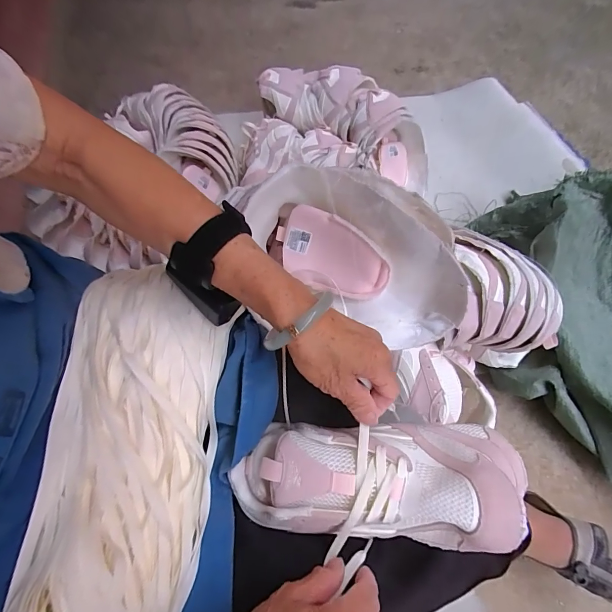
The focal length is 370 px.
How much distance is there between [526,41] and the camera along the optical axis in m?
1.151

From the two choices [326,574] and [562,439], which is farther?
[562,439]

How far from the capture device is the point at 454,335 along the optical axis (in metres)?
0.518

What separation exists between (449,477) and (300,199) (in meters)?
0.289

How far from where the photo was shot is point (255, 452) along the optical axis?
364 millimetres

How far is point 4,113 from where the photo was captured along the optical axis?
214 millimetres

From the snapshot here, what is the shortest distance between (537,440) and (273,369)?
589 millimetres

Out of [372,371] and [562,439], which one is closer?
[372,371]

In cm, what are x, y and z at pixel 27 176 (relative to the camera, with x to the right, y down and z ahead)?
(-19.5, -9.2, 26.4)

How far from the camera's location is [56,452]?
1.001 feet

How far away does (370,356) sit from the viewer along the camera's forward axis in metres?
0.280

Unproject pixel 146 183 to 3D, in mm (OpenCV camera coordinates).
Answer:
(-114, -89, 266)

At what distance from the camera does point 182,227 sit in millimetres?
265

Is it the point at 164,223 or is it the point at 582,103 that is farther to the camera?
the point at 582,103

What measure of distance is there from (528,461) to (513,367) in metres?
0.170

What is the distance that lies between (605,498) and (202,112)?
3.564 ft

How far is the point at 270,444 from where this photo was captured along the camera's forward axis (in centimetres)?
36.2

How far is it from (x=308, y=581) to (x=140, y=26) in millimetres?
1567

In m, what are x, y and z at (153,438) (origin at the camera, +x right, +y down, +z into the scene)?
(-0.123, 0.107, 0.313)

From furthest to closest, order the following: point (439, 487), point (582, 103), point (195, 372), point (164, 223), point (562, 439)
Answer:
1. point (582, 103)
2. point (562, 439)
3. point (195, 372)
4. point (439, 487)
5. point (164, 223)

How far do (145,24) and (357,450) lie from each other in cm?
149.3

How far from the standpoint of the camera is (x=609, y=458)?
602mm

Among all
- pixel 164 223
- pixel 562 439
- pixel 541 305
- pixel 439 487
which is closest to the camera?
pixel 164 223
